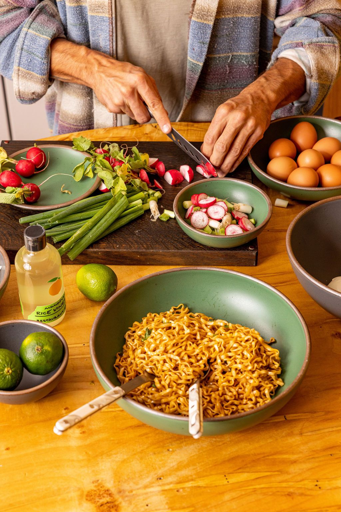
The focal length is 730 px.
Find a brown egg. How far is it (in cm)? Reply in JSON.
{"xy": [303, 177], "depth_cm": 120.1}
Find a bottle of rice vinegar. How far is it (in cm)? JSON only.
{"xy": [40, 278], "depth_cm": 93.5}
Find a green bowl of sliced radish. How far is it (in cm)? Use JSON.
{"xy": [222, 211], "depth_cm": 112.8}
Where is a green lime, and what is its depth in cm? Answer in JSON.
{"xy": [41, 353], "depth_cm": 84.9}
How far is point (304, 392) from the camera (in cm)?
90.5
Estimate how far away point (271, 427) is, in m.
0.865
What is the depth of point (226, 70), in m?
1.528
